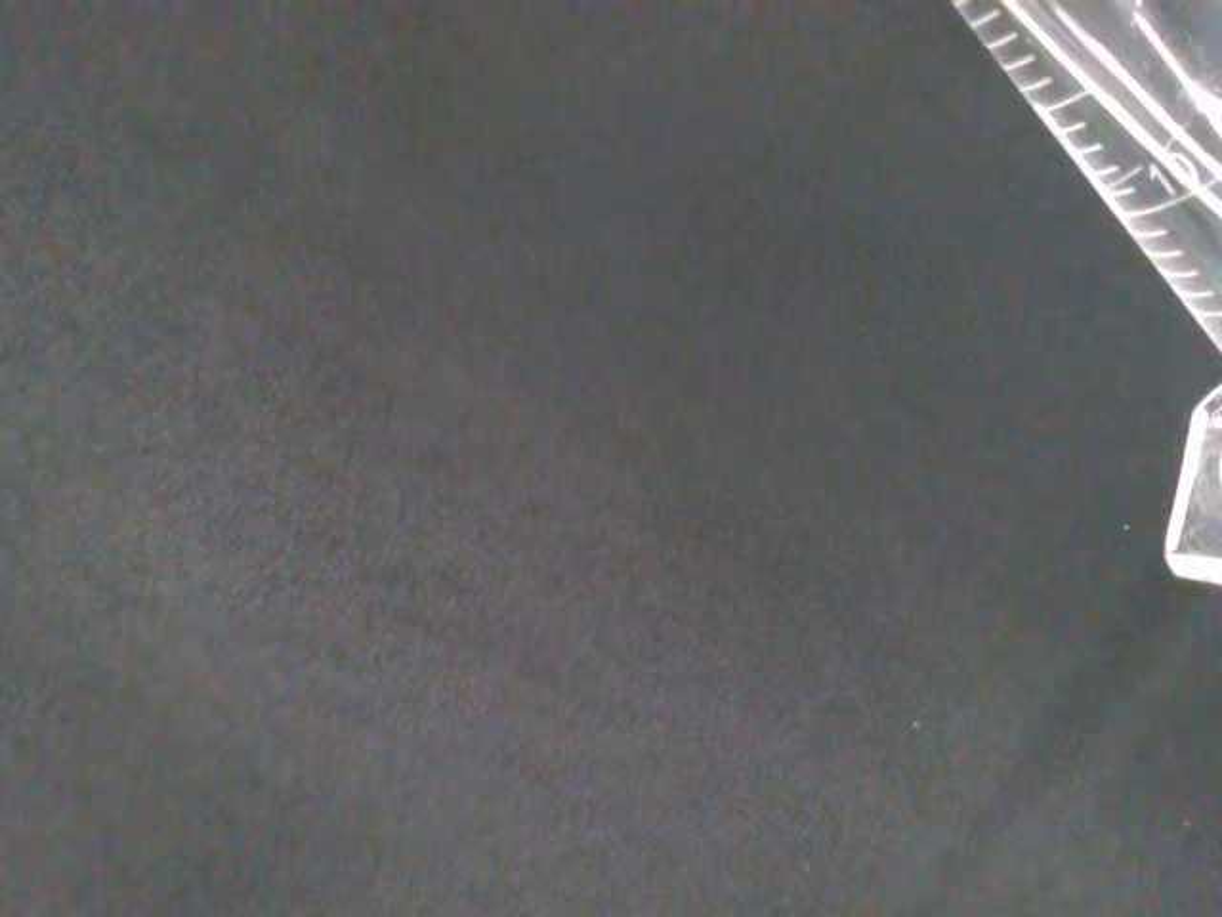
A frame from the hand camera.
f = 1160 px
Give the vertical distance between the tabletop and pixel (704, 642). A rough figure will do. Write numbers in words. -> Zero centimetres
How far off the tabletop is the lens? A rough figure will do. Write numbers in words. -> Twenty-seven centimetres
